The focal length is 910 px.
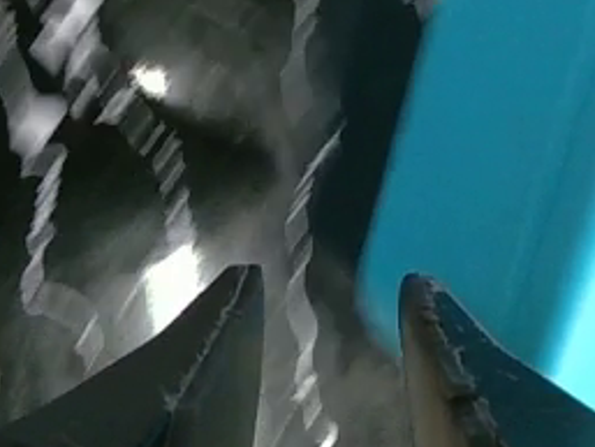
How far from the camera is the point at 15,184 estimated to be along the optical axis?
0.547ft

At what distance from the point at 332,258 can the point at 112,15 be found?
0.226ft

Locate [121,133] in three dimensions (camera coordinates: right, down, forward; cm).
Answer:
(-3.3, -1.7, 17.1)

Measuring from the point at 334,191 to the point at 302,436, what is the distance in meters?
0.057

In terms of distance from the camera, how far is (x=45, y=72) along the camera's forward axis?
0.163 metres

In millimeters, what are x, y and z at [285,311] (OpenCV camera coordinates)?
(-2, 19, 195)

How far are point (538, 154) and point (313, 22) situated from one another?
0.058m

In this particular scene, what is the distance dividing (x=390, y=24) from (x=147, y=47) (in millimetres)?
50

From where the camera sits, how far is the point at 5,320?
0.174 m

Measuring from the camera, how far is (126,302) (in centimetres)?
18.1

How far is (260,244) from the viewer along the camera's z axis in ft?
0.617

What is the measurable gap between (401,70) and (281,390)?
74mm

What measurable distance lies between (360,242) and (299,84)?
0.125 ft

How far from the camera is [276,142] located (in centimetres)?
18.3

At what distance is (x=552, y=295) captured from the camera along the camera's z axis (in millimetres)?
135

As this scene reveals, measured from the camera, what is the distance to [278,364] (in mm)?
198

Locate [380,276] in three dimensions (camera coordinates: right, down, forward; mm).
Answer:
(17, 11, 184)

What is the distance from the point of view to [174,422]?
0.085 m
